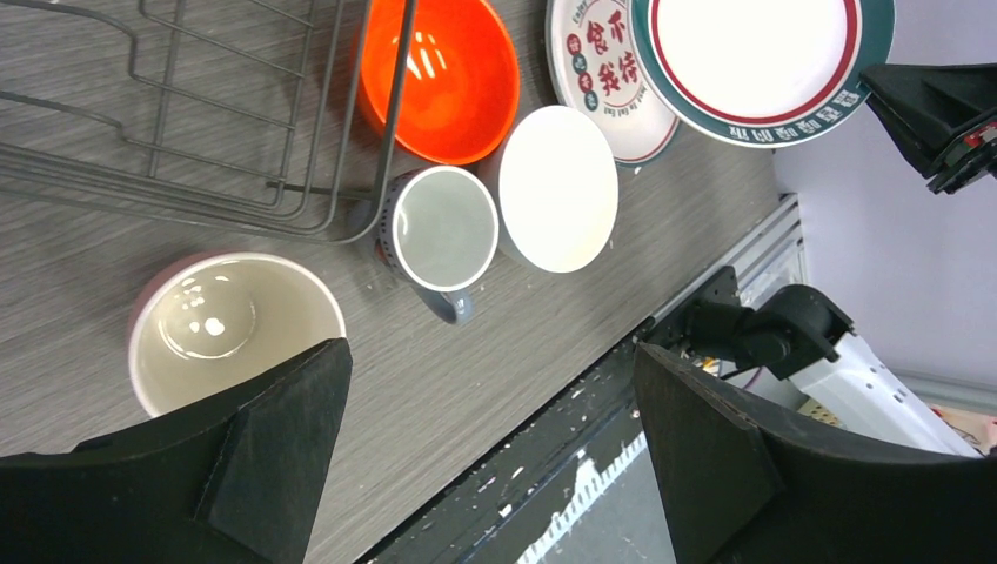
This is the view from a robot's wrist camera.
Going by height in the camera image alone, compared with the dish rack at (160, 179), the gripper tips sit lower.
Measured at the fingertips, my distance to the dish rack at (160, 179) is 22.2 cm.
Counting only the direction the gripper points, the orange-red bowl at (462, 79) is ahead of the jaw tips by 24.2 cm.
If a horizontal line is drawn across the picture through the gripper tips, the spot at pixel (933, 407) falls below it.
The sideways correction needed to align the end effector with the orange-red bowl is 2.0 cm left.
